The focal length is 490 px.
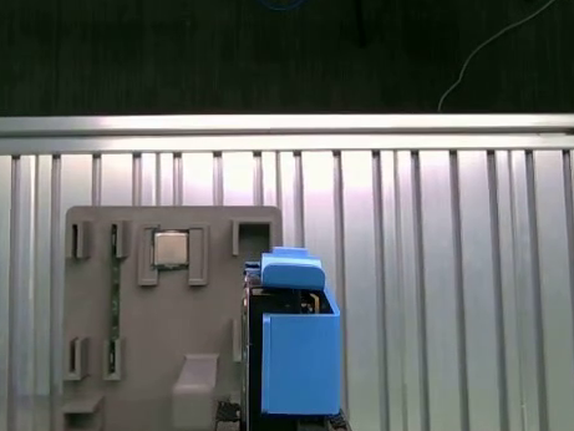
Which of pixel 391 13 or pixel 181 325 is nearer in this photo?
pixel 181 325

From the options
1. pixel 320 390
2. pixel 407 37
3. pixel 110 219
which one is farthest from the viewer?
pixel 407 37

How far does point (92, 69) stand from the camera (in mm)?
1260

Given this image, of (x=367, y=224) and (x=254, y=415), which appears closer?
(x=254, y=415)

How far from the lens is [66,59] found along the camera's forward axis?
1.25 m

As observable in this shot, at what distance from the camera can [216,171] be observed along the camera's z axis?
0.48 meters

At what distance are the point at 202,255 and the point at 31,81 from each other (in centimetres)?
105.1

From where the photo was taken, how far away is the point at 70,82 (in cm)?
125.1

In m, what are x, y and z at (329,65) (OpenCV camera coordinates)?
(0.112, -0.404, 1.336)

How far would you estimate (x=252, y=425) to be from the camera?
0.13 metres

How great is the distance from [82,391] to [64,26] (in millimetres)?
1128

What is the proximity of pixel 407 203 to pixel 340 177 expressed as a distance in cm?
7.3

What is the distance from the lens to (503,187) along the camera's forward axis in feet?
1.70

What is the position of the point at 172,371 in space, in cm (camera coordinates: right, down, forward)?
(-10.8, 14.8, 45.8)

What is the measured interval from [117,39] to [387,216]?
1058 millimetres

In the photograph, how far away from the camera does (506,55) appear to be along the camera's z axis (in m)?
1.40

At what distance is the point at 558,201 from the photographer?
0.52 metres
